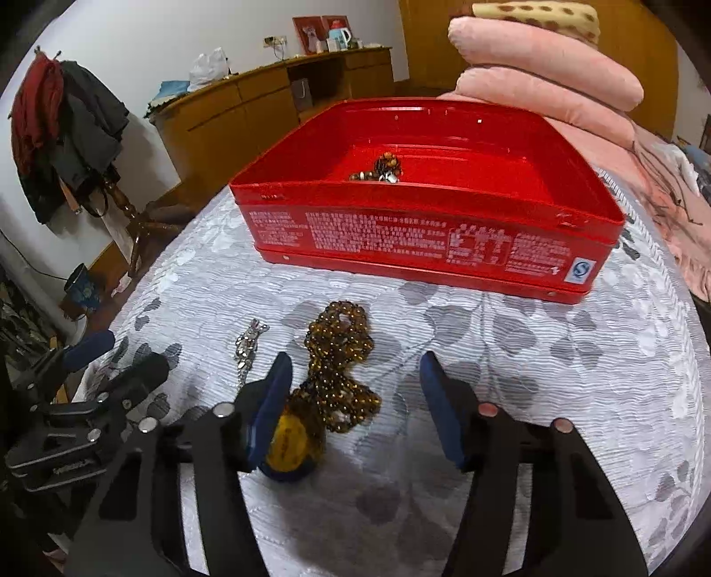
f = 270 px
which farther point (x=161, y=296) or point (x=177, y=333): Point (x=161, y=296).
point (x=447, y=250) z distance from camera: 14.2 cm.
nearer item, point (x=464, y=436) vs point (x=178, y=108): Point (x=464, y=436).
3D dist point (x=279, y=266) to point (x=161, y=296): 11.8 cm.
